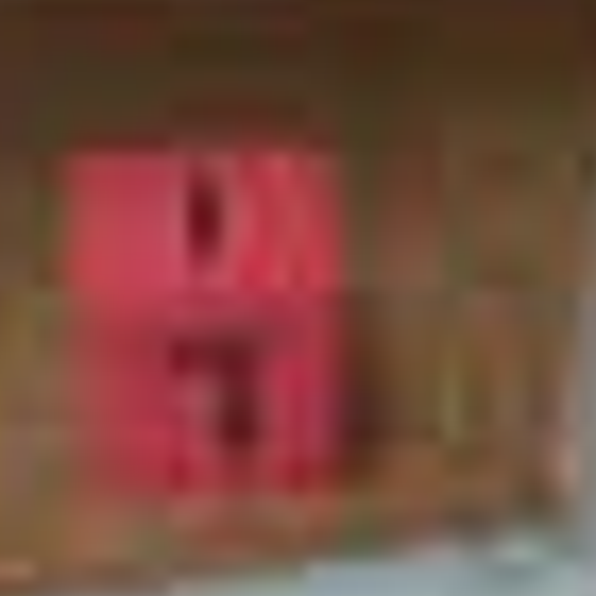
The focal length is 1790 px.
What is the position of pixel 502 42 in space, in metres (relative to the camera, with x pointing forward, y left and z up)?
(0.341, -0.038, 0.047)

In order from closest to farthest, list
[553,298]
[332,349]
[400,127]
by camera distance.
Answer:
[332,349]
[553,298]
[400,127]

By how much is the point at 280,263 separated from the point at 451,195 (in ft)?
0.257

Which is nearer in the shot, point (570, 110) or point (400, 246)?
point (400, 246)

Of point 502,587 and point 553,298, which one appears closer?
point 502,587

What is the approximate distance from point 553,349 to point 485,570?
40 millimetres

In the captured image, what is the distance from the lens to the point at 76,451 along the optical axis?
9.76 inches

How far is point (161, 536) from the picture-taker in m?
0.235

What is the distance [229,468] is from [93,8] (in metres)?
0.141

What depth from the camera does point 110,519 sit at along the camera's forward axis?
9.34 inches

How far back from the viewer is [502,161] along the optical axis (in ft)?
1.011

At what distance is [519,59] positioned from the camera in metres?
0.336

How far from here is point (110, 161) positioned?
245 millimetres

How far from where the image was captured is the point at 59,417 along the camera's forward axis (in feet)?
0.833

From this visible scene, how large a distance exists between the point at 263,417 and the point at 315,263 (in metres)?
0.022

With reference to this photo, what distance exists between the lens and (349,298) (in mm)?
277

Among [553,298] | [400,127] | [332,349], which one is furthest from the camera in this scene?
[400,127]

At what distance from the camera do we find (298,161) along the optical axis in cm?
24.6

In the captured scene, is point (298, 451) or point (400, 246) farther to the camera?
point (400, 246)

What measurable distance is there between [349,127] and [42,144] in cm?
5.3

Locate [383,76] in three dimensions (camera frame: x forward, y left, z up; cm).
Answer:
(33.1, -1.5, 4.0)

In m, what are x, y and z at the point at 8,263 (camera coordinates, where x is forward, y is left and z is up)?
(0.284, 0.046, 0.005)

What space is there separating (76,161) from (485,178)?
0.069 metres
